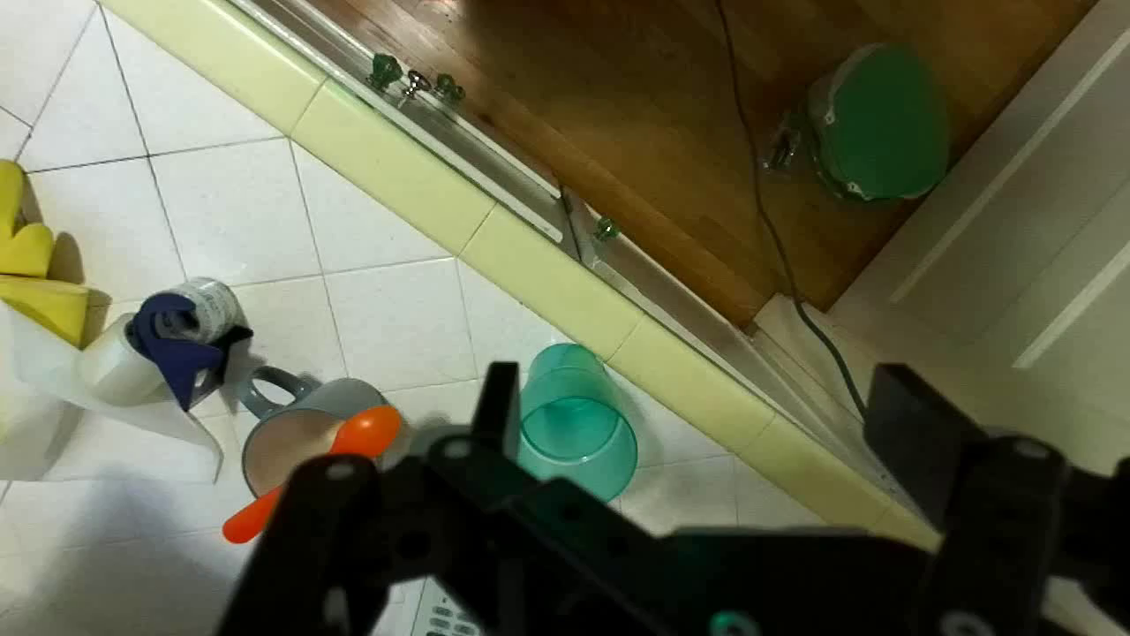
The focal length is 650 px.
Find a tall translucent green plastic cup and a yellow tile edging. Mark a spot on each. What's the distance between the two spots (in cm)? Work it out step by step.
Tall translucent green plastic cup: pixel (578, 427), depth ≈ 51.4 cm
Yellow tile edging: pixel (552, 283), depth ≈ 53.5 cm
Gap across the image ≈ 11.8 cm
Depth gap = 53.5 - 51.4 = 2.1 cm
Distance = √(gap across the image² + depth gap²) = √(11.8² + 2.1²) = 12.0 cm
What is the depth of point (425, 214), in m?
0.514
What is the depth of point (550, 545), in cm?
8.5
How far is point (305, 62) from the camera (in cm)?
47.6
